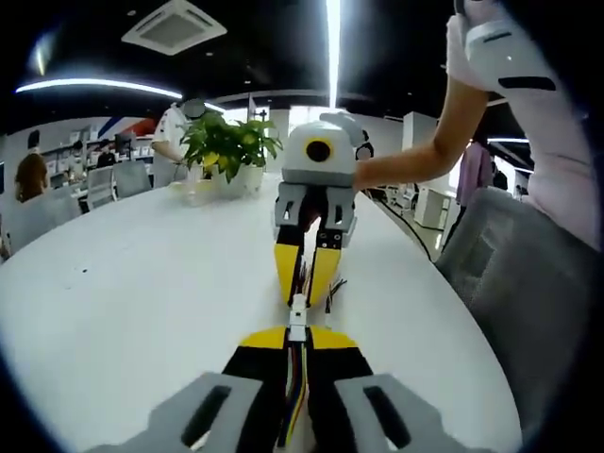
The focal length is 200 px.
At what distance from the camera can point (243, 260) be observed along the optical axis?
293mm

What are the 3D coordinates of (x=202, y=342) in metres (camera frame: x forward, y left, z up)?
(0.147, 0.088, -0.096)

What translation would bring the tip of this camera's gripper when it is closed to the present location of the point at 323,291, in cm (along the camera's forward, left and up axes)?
(2.3, -2.1, 0.8)

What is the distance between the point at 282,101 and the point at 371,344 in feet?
21.260

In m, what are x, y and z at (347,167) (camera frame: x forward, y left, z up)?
(0.191, -0.049, 0.069)

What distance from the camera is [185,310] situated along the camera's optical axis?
180mm

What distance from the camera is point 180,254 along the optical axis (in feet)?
0.953

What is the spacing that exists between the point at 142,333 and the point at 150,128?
6622 mm

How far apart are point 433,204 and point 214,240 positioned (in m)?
3.954

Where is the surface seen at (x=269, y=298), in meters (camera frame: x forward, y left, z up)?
(0.218, 0.034, -0.072)

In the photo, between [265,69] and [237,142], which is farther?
[265,69]

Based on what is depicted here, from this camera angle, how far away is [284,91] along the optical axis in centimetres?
447.9

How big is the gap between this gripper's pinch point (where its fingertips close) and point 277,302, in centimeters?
9.4

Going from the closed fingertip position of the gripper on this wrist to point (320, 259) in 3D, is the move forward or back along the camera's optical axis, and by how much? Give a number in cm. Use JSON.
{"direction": "forward", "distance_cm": 3.6}

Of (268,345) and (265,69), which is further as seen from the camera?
(265,69)

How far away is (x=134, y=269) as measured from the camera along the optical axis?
0.228m

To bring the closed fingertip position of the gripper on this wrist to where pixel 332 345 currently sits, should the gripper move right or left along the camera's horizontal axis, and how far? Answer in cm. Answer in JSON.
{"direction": "right", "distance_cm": 1.8}

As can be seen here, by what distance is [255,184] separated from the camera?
0.689 metres

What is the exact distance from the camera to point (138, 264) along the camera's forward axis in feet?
0.794

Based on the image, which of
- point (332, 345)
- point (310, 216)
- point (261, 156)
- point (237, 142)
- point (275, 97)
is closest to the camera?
point (332, 345)

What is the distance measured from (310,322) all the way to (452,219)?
10.054 ft

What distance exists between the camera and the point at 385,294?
231 mm

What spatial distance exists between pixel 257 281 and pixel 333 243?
4.89 inches

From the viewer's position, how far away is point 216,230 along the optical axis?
0.401 metres

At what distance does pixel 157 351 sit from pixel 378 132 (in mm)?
6363

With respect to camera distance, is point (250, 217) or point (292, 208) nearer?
point (292, 208)

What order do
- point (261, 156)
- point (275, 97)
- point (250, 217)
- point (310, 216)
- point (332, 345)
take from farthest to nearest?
point (275, 97) → point (261, 156) → point (250, 217) → point (310, 216) → point (332, 345)
